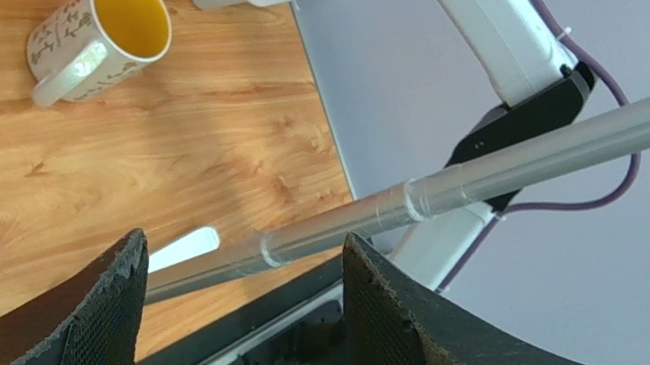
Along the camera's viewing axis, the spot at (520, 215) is ninety centimetres out.
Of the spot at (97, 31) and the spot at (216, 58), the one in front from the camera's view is the spot at (97, 31).
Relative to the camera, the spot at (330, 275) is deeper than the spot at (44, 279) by thirty-six centimetres.
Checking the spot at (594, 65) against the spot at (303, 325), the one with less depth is the spot at (594, 65).
